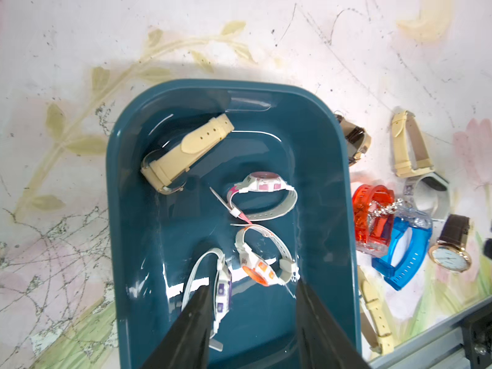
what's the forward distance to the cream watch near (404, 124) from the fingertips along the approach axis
About 190 millimetres.

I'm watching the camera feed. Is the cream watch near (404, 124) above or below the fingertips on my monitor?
Above.

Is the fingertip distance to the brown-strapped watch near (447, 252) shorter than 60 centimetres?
Yes.

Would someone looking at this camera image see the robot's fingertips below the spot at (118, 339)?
No.

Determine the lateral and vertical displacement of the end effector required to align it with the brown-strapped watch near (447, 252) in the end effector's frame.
Right: 246 millimetres and down: 108 millimetres.

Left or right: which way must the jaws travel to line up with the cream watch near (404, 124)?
Right.

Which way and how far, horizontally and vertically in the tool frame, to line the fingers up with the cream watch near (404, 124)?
Right: 183 millimetres and up: 30 millimetres.

